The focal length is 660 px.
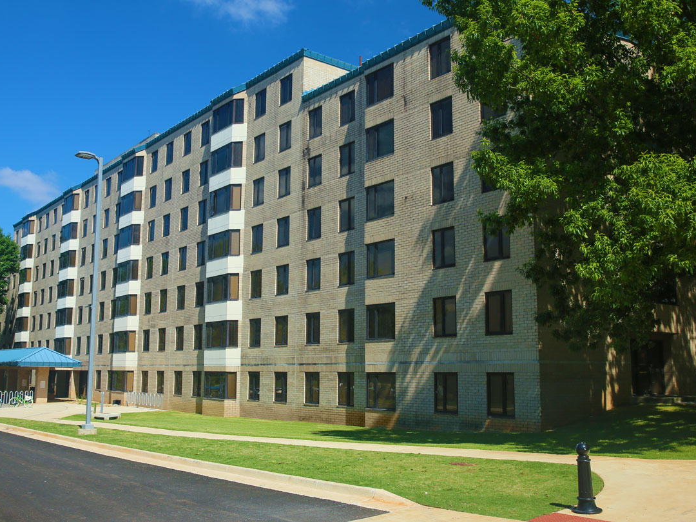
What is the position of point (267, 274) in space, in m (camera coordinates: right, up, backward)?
(-4.83, -0.80, -39.57)

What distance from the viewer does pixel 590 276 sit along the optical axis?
16218 millimetres

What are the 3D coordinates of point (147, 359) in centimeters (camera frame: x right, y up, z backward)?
(-1571, -774, -5147)

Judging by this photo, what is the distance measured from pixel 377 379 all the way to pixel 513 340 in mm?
8279

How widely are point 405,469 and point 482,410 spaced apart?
1159cm

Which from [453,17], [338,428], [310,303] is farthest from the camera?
[310,303]

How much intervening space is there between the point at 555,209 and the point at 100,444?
59.4ft

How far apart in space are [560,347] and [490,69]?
10.9 meters

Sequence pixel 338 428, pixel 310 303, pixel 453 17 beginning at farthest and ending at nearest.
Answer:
pixel 310 303 > pixel 338 428 > pixel 453 17

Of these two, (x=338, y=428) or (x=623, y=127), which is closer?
(x=623, y=127)

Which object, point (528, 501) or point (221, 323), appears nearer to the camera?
point (528, 501)

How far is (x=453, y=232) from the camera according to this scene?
27606mm

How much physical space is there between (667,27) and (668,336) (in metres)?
17.0

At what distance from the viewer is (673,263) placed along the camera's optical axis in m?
16.3

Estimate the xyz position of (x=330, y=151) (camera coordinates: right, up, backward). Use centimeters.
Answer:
(-96, 599, -3576)

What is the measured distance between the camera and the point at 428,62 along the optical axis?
30.1m

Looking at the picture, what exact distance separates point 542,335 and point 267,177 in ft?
72.4

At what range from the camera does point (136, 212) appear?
5492cm

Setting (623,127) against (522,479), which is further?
(623,127)

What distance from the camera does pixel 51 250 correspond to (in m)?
73.0

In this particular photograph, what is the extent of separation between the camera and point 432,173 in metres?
29.0

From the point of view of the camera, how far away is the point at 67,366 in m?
50.4

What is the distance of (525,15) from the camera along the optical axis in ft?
60.1
